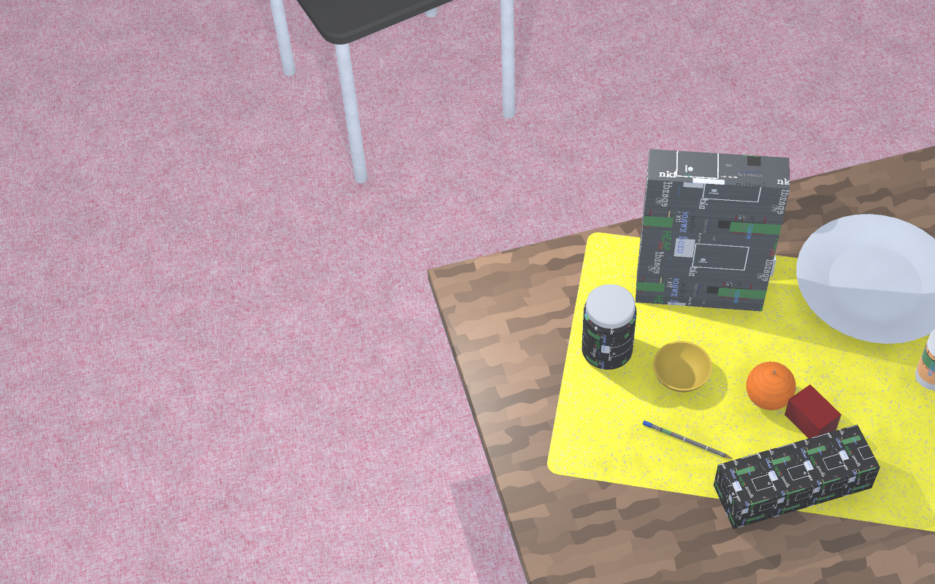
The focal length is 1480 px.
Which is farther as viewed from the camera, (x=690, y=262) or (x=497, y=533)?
(x=497, y=533)

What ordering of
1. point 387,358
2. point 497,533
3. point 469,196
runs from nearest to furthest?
1. point 497,533
2. point 387,358
3. point 469,196

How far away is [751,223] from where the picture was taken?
209.1 cm

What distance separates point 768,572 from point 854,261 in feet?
1.818

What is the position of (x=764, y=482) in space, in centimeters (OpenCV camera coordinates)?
(40.7, 26.2, 202.5)

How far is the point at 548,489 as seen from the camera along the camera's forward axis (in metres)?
2.101

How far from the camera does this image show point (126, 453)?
291.4 cm

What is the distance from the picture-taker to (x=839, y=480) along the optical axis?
202.9 centimetres

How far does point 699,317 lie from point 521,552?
0.478 m

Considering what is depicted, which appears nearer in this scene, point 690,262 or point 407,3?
point 690,262

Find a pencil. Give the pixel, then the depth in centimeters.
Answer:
(685,439), 213.2 centimeters

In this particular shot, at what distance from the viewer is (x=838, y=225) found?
91.85 inches

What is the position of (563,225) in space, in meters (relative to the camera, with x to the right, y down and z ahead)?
(0.208, -0.145, 3.205)

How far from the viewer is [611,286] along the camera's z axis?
7.048 feet

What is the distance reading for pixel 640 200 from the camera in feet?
10.621

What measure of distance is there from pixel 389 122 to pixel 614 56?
56.0 cm

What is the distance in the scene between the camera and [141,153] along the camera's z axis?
3.365 metres

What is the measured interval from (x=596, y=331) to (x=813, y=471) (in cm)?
36.1

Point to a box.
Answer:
(710, 228)
